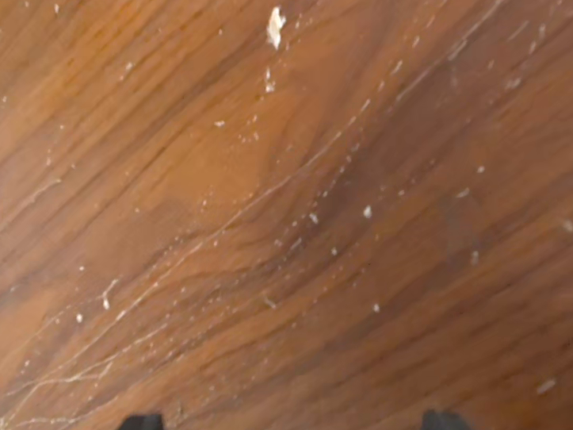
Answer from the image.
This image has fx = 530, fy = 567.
Input: Taking depth into account, what's the distance between pixel 384,90 and pixel 430,315?
Output: 49 millimeters
Input: How far is pixel 27,212 from me, looking through this camera?
Output: 191 millimeters
Input: Camera distance of pixel 430,315?
Output: 122 millimeters
Input: Quick one: depth of pixel 276,286?
Output: 141 millimeters
Input: Which is closest to the camera between pixel 384,90 and pixel 59,239?
Output: Pixel 384,90
Input: How do pixel 227,74 and pixel 24,232 compare, which is closer to the camera?
Output: Pixel 227,74
Input: Checking: how far is pixel 59,239 from pixel 276,286?
Output: 86 millimeters
